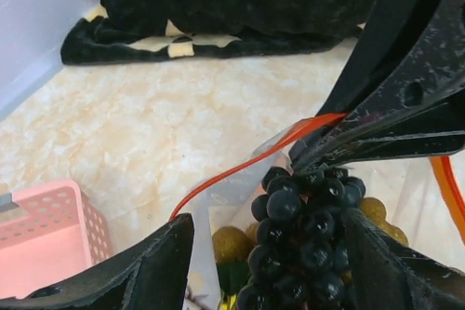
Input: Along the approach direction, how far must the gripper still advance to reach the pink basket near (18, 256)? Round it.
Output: Looks like 11 cm.
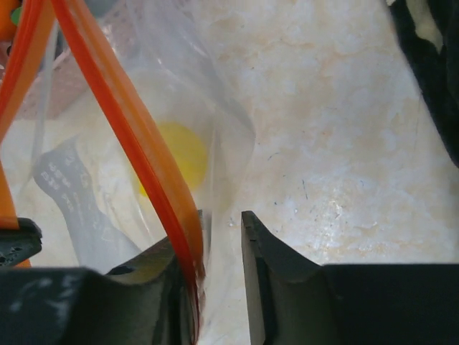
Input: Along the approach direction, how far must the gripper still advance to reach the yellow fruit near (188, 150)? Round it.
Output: Looks like 17 cm.
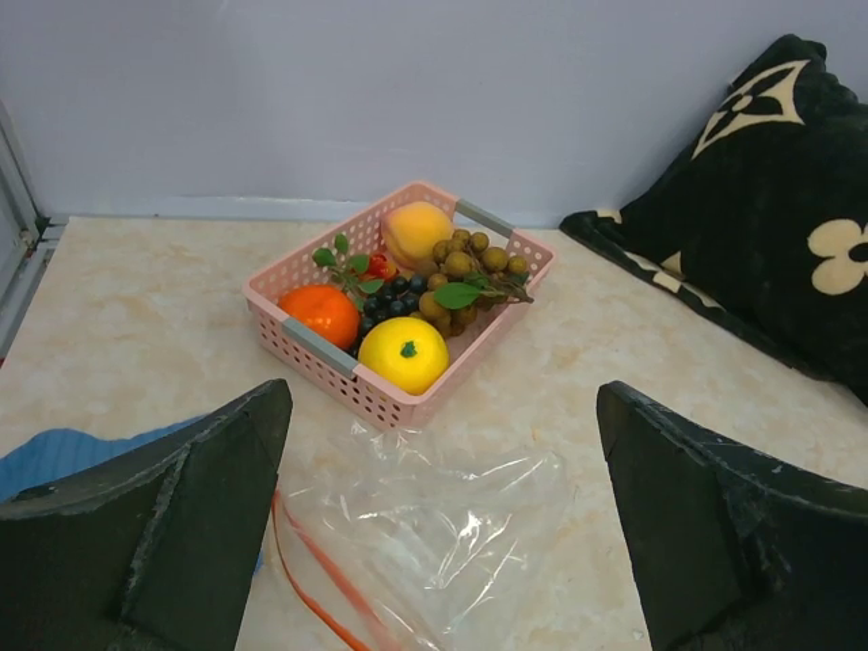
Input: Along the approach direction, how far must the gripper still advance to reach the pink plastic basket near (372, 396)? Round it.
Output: Looks like 17 cm.
